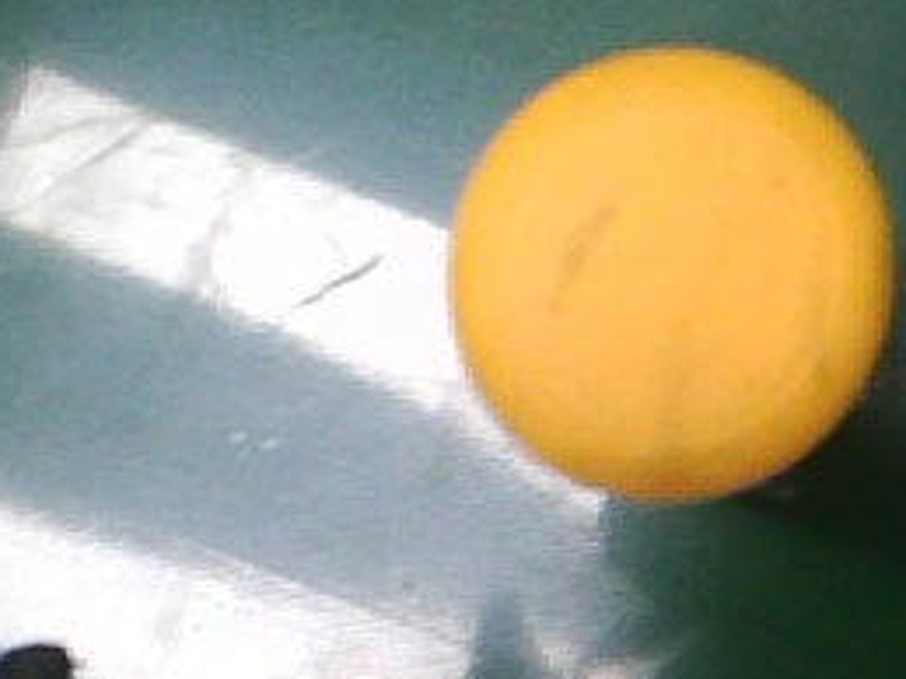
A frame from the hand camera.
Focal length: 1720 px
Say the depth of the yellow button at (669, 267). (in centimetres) 14.9
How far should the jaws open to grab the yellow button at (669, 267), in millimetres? 39
